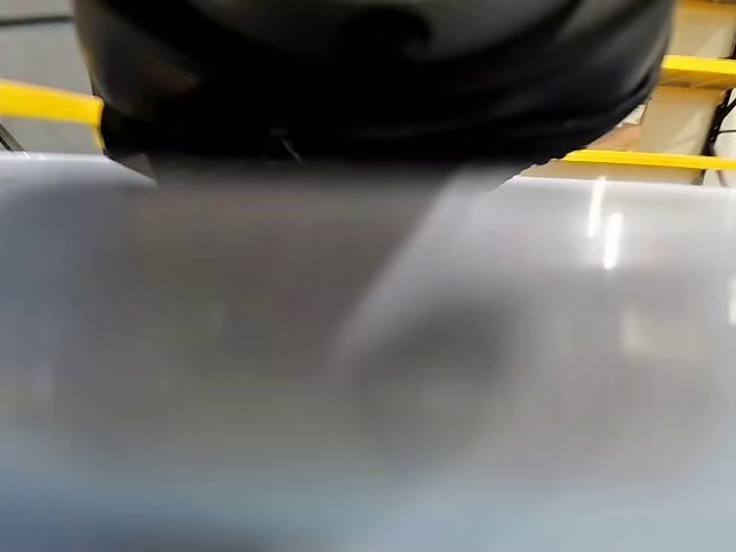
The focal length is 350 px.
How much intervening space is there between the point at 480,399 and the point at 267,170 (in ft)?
0.387

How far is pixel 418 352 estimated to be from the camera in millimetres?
144

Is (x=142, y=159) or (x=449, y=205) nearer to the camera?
(x=142, y=159)

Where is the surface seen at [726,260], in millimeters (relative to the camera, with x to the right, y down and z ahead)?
(164, -12, 154)

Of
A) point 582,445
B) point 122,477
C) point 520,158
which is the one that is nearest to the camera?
point 520,158

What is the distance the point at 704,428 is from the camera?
13.8 centimetres

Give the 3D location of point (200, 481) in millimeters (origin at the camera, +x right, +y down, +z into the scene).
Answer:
(-64, 76, 135)

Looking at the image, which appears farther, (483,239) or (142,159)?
(483,239)

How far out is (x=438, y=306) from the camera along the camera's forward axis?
118 millimetres

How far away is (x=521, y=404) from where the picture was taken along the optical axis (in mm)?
137

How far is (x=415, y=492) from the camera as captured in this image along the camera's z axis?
13.5 centimetres

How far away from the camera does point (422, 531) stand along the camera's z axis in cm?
13.3

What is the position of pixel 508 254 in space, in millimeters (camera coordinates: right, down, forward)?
(46, -10, 109)

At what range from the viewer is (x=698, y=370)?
0.468ft

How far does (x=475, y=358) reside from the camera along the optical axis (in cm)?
14.4

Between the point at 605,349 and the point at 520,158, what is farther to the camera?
the point at 605,349

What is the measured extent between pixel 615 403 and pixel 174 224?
145mm

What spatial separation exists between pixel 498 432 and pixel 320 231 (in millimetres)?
106

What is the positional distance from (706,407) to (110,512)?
243 mm

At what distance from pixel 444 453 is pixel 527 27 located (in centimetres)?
13.6

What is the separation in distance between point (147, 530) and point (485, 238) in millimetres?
166

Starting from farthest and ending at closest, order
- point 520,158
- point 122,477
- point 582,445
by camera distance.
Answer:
point 122,477, point 582,445, point 520,158

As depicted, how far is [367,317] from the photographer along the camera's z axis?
0.147 m
